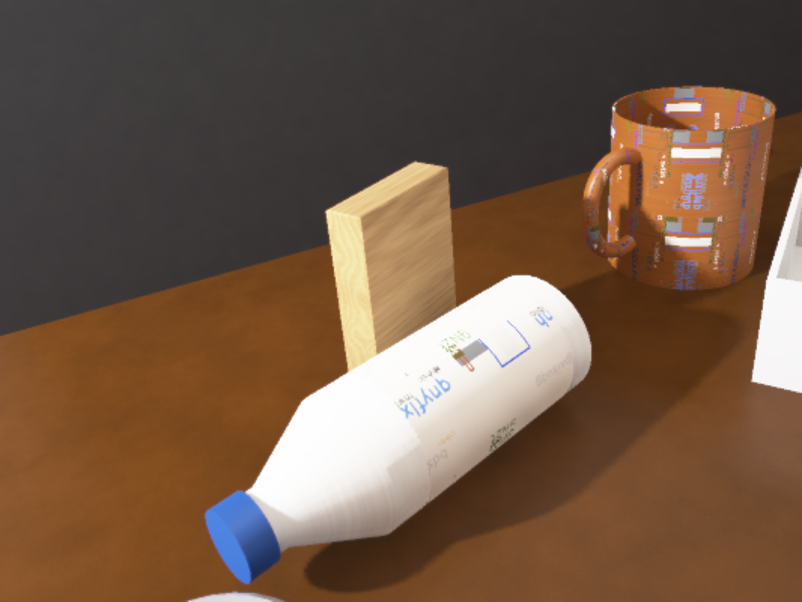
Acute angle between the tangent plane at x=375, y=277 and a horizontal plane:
89°
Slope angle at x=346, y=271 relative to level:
90°
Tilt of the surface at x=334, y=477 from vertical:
38°
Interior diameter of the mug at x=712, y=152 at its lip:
9.0 cm
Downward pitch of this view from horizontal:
30°
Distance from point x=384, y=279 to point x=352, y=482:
10.7 cm
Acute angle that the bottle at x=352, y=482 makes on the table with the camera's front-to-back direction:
49°
